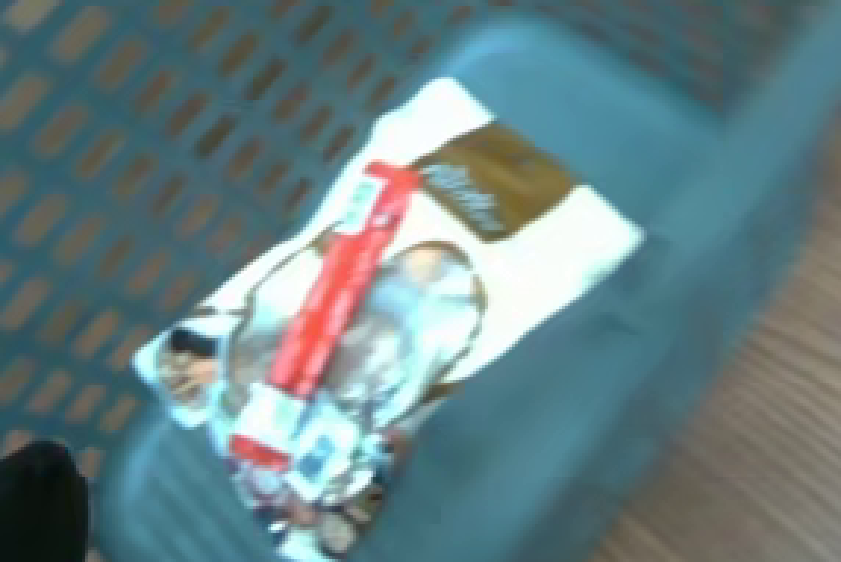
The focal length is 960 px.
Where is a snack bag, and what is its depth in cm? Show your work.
Pixel: (460, 236)
Endpoints: (230, 463), (540, 153)
Apparent size = √((540 - 230)² + (463 - 153)²) = 438 px
Physical size ≈ 21.2 cm
Depth = focal length · physical size / apparent size = 960 · 21.2 / 438 = 46.5 cm
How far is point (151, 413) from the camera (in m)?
0.498
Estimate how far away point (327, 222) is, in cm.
51.5
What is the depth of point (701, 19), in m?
0.410
